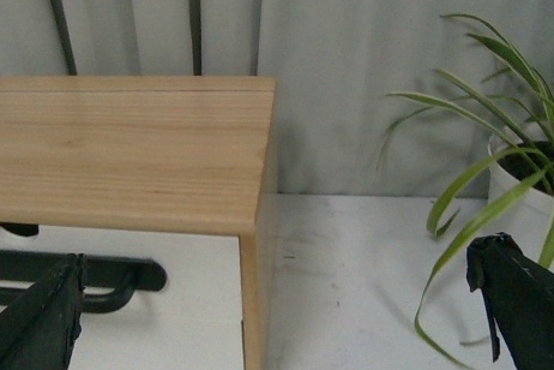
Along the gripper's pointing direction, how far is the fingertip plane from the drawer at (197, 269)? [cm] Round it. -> 17 centimeters.
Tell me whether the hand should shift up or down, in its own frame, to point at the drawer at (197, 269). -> Down.
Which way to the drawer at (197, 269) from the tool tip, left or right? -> Left.
